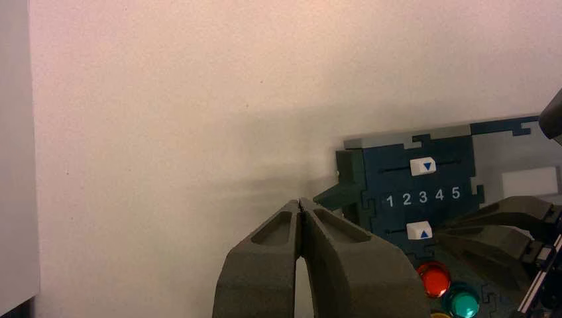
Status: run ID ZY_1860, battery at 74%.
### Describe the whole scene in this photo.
A dark gripper reaches in from the bottom over a pale, mostly empty surface. On the right is a dark panel with the numbers 1 to 5 and two white sliders marked with blue triangles. Below it are shiny red and green buttons, and another dark jaw-like part reaches in from the right.

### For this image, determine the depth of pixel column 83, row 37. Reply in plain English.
It's 33.7 cm away.

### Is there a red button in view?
Yes, a shiny red button can be seen at the lower right.

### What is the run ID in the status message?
The run ID is ZY_1860.

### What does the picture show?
It shows a dark gripper over a pale surface, next to a dark panel with numbers, white sliders and coloured buttons.

